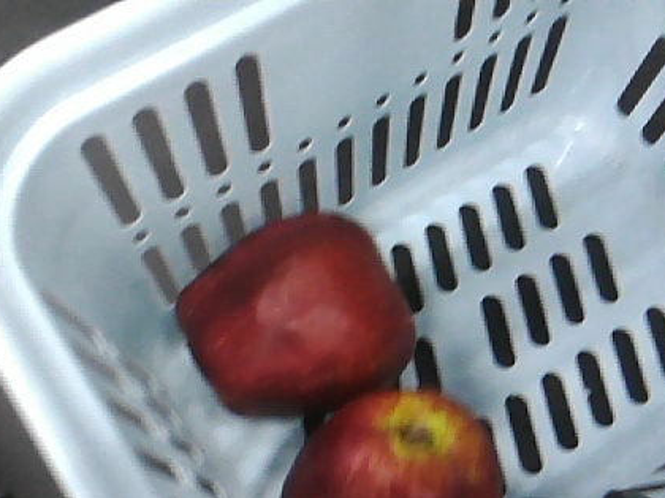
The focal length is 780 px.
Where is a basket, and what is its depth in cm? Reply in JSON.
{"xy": [578, 177], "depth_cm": 35.6}
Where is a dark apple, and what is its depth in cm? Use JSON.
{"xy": [296, 323], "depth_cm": 26.7}
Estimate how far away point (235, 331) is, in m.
0.27
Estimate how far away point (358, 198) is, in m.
0.32
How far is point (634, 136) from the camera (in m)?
0.34
